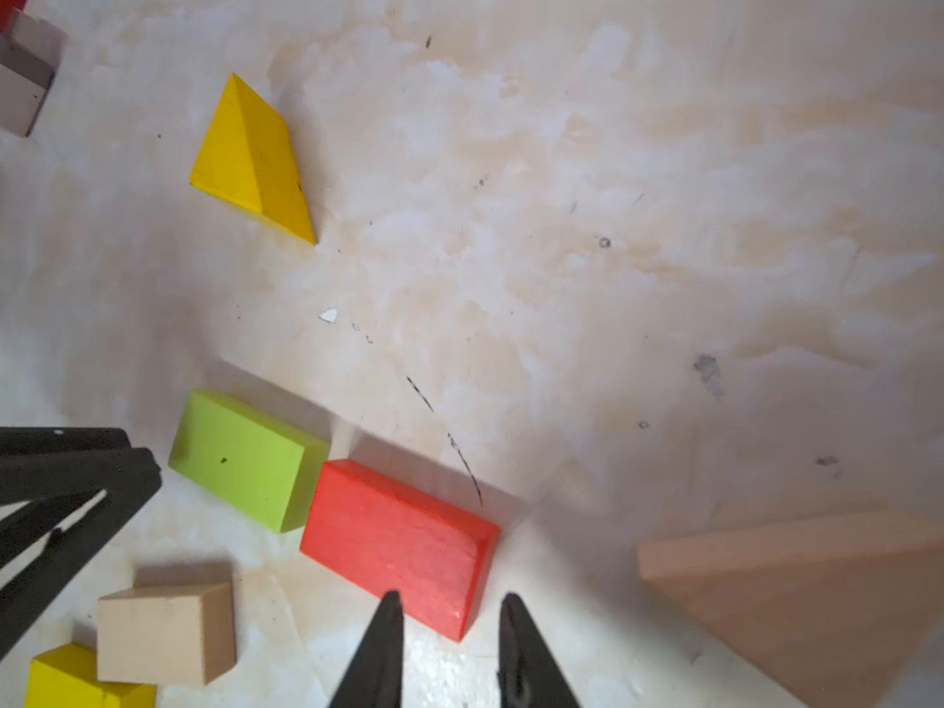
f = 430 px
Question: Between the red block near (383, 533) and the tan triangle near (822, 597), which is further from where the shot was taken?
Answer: The red block is the more distant one.

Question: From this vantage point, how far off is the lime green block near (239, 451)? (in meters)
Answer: Its depth is about 0.16 meters.

